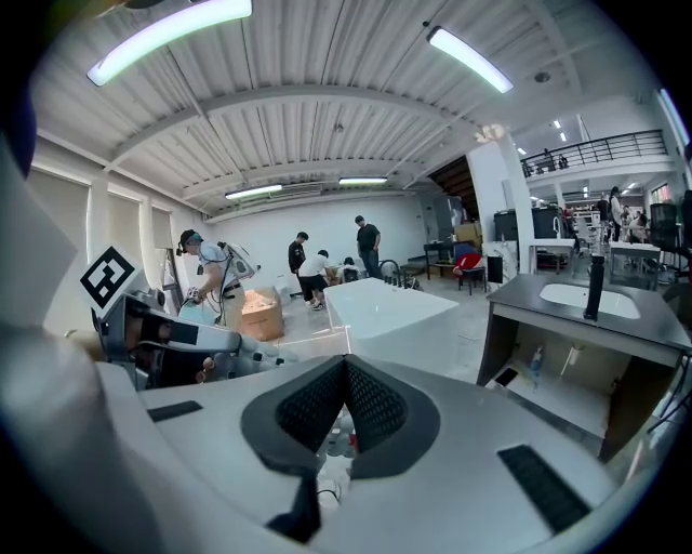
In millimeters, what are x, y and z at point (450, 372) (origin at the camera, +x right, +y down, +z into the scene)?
(818, 746, 1021)

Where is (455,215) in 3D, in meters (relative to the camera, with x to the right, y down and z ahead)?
(2.728, -1.476, 3.415)

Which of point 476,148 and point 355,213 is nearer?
point 476,148

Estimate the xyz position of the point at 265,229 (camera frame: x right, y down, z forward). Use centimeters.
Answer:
(-215.0, -126.1, 412.4)

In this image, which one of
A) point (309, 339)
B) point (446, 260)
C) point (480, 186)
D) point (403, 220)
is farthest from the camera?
point (403, 220)

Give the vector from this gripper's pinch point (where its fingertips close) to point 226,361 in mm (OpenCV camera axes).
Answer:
(-135, 51, 52)

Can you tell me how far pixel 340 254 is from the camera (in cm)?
463.3

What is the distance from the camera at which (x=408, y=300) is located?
1.226 metres

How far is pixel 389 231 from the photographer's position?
16.019ft

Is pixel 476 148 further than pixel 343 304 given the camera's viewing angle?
Yes

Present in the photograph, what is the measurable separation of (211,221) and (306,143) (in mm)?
3184

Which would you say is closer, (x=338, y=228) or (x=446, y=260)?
(x=446, y=260)

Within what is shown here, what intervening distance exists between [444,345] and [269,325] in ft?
6.902

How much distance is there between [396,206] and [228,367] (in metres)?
5.591

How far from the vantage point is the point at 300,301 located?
398.6 cm

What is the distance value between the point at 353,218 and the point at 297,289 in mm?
2595

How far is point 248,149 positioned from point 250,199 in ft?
6.256

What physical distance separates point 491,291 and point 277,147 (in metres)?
4.277

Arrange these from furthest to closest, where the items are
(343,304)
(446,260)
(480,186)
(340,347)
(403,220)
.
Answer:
(403,220), (446,260), (480,186), (340,347), (343,304)

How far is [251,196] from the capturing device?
11.714 feet

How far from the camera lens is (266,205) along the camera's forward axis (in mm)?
3748

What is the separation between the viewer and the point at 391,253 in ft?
16.264

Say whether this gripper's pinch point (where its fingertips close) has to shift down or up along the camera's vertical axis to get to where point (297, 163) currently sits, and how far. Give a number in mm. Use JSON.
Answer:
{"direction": "up", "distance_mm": 2245}

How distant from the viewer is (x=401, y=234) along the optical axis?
4983mm

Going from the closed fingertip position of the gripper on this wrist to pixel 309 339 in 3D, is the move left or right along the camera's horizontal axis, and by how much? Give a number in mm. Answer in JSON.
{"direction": "left", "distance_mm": 444}

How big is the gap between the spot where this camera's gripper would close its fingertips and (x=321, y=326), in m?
2.395

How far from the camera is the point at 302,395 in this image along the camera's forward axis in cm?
6.6
